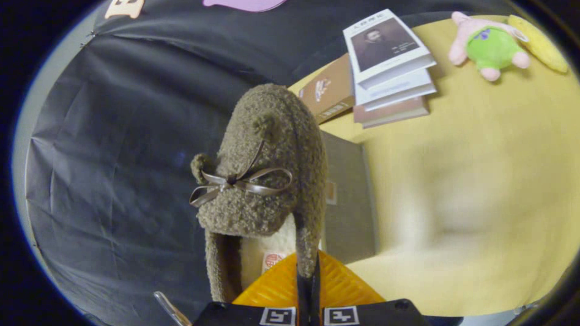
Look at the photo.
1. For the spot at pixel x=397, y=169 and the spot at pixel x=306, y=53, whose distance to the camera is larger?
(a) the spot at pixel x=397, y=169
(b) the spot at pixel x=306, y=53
(b) the spot at pixel x=306, y=53
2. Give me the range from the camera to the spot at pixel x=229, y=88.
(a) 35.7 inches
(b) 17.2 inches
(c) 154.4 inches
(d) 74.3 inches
(a) 35.7 inches
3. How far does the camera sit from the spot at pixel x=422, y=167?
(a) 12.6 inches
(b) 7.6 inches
(a) 12.6 inches
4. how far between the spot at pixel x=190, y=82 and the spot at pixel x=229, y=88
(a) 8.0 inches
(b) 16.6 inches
(a) 8.0 inches
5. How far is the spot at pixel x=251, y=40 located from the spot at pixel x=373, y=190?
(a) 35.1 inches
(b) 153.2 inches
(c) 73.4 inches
(a) 35.1 inches
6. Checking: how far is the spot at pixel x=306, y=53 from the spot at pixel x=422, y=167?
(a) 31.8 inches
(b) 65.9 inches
(a) 31.8 inches
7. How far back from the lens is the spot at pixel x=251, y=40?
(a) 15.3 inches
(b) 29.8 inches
(b) 29.8 inches
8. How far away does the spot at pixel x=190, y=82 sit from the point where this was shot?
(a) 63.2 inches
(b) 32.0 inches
(b) 32.0 inches
